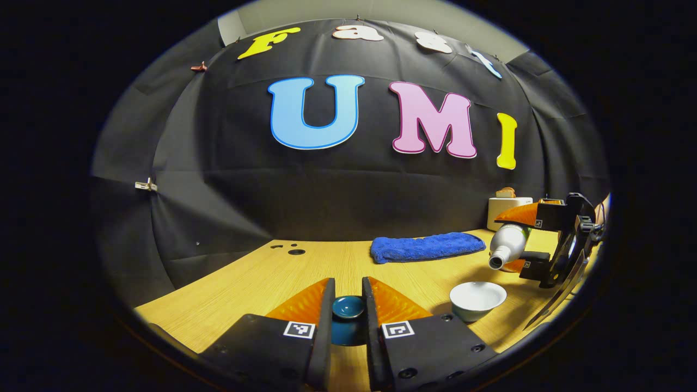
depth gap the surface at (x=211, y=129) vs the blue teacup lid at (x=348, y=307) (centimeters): 35.6
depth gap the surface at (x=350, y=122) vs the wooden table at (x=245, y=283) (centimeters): 24.4
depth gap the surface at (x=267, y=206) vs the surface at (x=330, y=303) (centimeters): 45.5
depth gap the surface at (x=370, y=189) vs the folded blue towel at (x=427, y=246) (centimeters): 11.2
